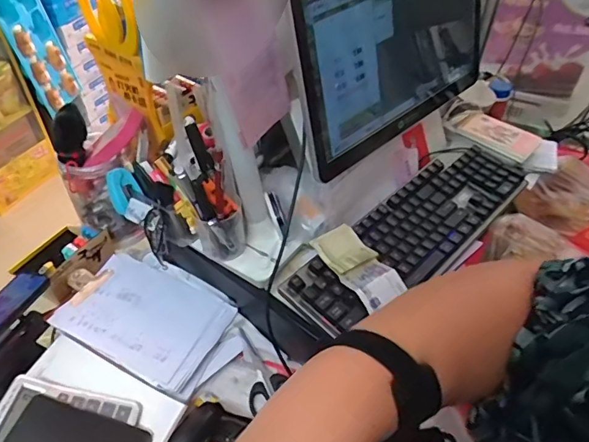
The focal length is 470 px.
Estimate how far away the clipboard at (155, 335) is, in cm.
70.0
